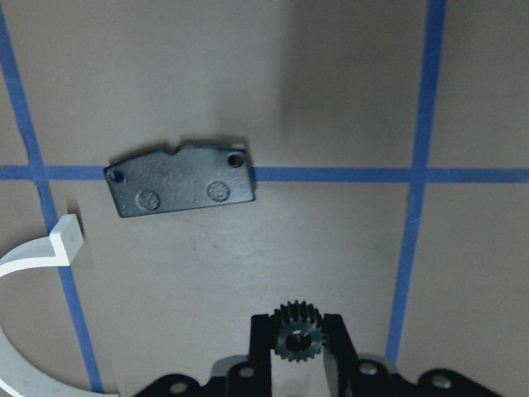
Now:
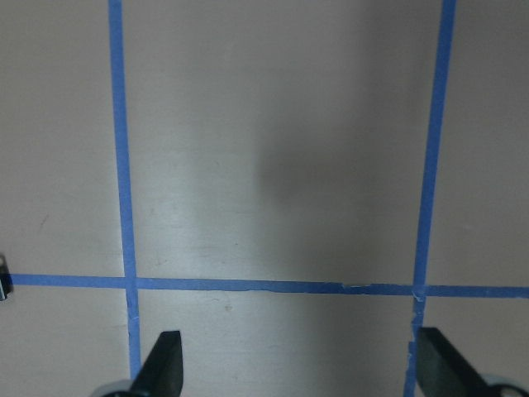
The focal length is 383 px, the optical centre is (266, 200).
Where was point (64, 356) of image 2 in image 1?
[312, 270]
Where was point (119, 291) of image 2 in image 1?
[401, 188]
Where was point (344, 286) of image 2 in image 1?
out of view
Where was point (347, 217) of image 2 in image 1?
out of view
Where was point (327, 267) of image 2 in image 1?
out of view
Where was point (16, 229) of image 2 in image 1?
[271, 104]
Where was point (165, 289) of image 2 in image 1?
[464, 184]
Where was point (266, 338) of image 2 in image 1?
out of view
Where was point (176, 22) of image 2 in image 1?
out of view
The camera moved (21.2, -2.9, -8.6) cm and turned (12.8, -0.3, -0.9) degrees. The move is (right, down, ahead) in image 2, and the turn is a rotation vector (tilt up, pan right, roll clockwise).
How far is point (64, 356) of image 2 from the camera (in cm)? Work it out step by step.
Same point in image 1: (312, 270)
Lens distortion: small
Corrected for the turn = (312, 270) rotated by (-12.8, 0.3, 0.9) degrees = (315, 365)
Parallax in x = 315 - 64 = 251 px
Pixels from centre = 315 - 266 = 49 px
Depth = (focal length · move right - pixels from centre · move ahead) / parallax = (383 · 21.2 - 49 · (-8.6)) / 251 = (8119.6 - (-421.4)) / 251 = 8541 / 251 = 34.0 cm
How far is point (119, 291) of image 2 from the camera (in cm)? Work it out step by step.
Same point in image 1: (401, 188)
Lens distortion: small
Corrected for the turn = (401, 188) rotated by (-12.8, 0.3, 0.9) degrees = (405, 277)
Parallax in x = 405 - 119 = 286 px
Pixels from centre = 405 - 266 = 139 px
Depth = (focal length · move right - pixels from centre · move ahead) / parallax = (383 · 21.2 - 139 · (-8.6)) / 286 = (8119.6 - (-1195.4)) / 286 = 9315 / 286 = 32.6 cm
